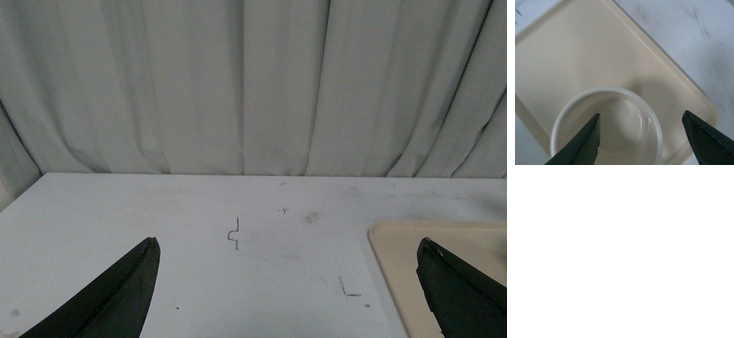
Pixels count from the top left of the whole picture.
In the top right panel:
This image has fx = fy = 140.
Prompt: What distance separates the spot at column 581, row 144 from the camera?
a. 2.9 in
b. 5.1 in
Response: a. 2.9 in

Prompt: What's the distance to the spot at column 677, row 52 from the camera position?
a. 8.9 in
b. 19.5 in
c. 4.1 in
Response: a. 8.9 in

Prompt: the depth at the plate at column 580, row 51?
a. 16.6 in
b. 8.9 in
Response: b. 8.9 in

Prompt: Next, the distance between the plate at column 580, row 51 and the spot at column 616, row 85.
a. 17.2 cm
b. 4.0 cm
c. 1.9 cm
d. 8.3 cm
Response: d. 8.3 cm

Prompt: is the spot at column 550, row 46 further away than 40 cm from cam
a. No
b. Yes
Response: a. No

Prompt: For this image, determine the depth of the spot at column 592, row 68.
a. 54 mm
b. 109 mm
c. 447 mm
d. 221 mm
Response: d. 221 mm

